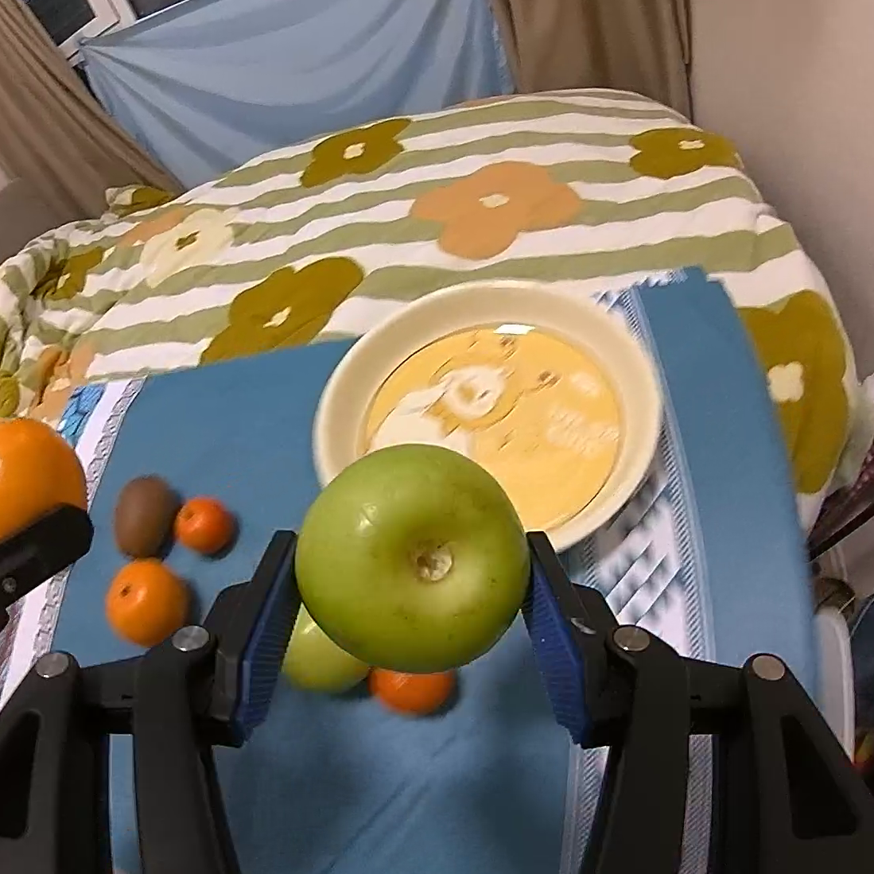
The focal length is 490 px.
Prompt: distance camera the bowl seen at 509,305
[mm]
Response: Around 326 mm.

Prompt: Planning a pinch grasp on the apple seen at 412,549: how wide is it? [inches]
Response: Around 1.9 in.

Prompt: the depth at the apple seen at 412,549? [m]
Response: Around 0.093 m.

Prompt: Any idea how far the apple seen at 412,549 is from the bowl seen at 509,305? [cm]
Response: Around 26.5 cm.

